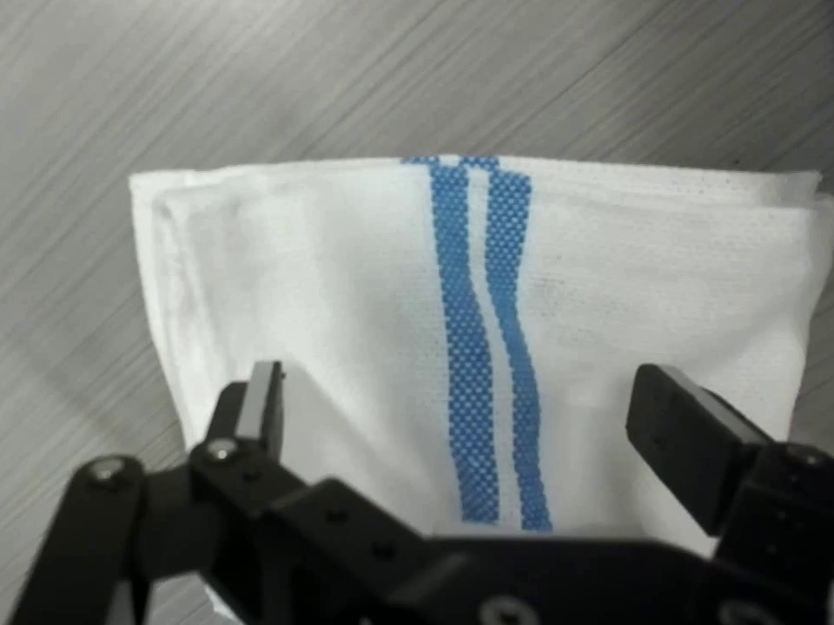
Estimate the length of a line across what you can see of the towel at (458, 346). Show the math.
True span ≈ 17.3 cm
Endpoints: (151, 330), (803, 364)
Apparent span = √((803 - 151)² + (364 - 330)²) = 653 px
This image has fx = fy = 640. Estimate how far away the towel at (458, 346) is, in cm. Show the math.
Depth = focal length × true span / apparent span = 640 × 17.3 / 653 = 17.0 cm
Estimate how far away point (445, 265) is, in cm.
16.4
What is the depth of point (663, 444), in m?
0.147
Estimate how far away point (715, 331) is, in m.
0.163
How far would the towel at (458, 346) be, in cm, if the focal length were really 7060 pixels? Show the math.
Depth = focal length × true span / apparent span = 7060 × 17.3 / 653 = 187.0 cm
